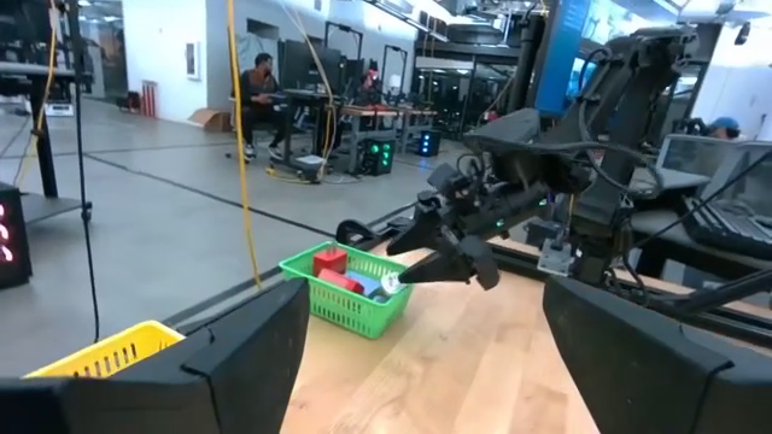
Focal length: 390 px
**How far is the green basket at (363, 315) from where the picture was taken (inches)? Tell me briefly.**
Around 17.7 inches.

**Based on the wrist camera, what up or down move of the end effector aligns it with the green basket (inches)? Tell me briefly.**
Should be 7.9 inches down.

**Does the green basket appear on the right-hand side relative to the gripper? Yes or no?**
no

**What distance lies between the red block at (328, 258) and the tips of the gripper (inches)? Tell me briefly.**
Close to 16.8 inches.

